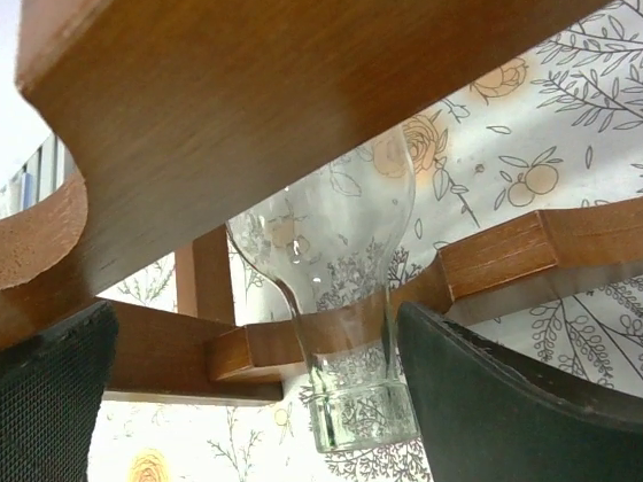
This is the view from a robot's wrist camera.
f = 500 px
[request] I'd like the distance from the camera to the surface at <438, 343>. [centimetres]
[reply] I'd say 12 centimetres.
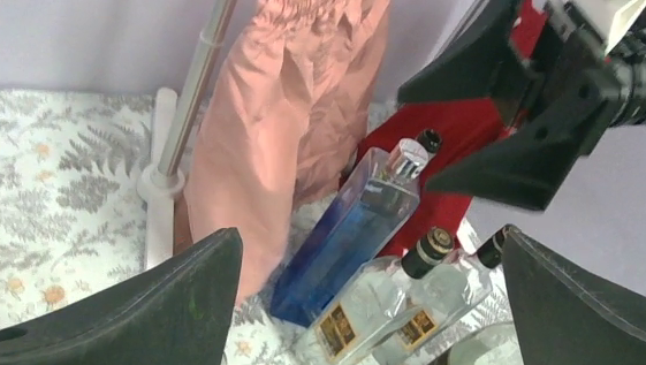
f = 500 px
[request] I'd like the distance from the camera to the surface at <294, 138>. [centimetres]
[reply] I'd say 47 centimetres.
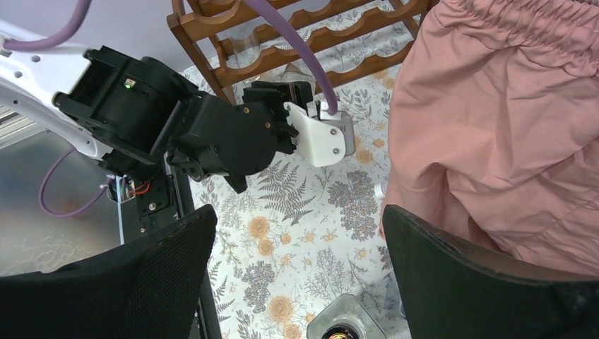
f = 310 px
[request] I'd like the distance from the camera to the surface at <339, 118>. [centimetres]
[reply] I'd say 29 centimetres.
